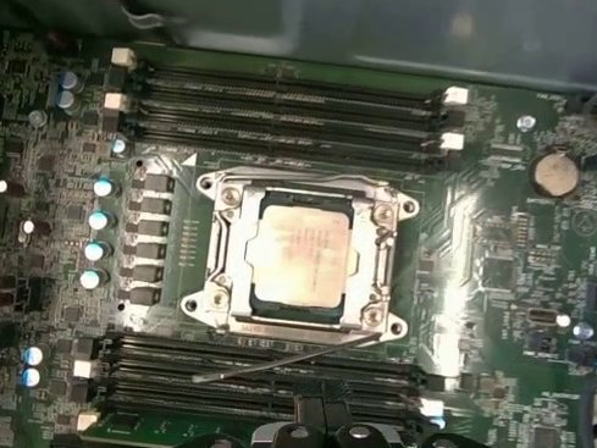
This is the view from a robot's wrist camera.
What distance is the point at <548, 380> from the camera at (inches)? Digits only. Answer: 8.9
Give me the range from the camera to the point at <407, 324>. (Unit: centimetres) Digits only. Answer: 22.6
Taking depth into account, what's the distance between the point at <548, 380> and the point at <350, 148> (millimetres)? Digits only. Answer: 143
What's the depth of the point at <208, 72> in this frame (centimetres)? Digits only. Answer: 22.4
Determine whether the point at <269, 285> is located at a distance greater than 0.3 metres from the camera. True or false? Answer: false
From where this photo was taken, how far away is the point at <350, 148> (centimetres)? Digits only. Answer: 22.6
